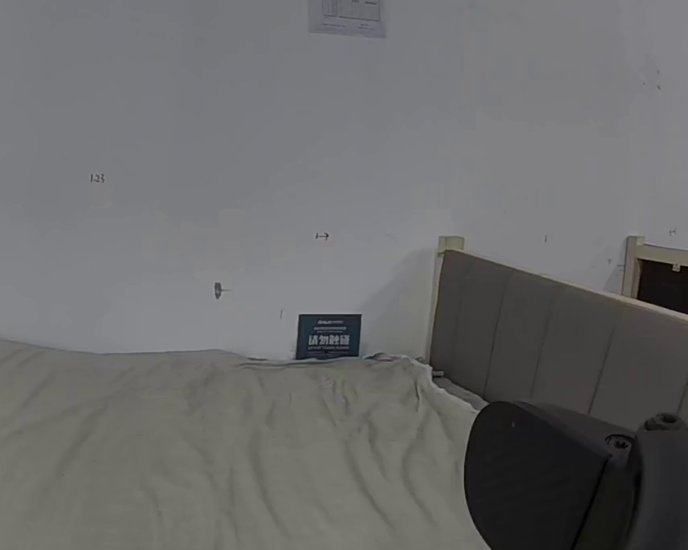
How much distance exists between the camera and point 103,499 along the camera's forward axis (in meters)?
0.547

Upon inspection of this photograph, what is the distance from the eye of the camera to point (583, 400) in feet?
2.168

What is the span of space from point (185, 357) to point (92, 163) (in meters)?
0.578

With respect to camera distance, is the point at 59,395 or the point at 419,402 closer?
the point at 59,395

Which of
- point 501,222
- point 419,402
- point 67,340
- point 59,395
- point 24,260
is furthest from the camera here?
point 501,222

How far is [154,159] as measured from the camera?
1088 millimetres

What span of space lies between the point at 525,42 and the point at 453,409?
3.681ft

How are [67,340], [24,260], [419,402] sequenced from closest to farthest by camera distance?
[419,402] < [24,260] < [67,340]

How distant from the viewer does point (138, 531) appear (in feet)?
1.661

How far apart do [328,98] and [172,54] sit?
0.444 metres

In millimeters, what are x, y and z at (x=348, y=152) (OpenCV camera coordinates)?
(19, -329, 1218)

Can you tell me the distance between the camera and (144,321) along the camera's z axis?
115.9cm

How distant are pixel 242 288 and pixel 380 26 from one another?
83.8 centimetres

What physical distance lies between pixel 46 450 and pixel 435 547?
603mm

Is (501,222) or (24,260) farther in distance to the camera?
(501,222)

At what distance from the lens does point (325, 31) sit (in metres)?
1.139

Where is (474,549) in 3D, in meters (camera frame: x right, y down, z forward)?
(0.193, 0.368, 0.547)

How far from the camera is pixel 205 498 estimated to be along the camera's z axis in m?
0.608

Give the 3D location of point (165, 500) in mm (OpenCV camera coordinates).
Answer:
(-231, 337, 582)

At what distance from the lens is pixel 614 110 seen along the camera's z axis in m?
1.437

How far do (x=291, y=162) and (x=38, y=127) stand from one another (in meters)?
0.710

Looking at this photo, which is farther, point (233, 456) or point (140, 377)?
point (140, 377)

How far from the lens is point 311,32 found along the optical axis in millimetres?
1129
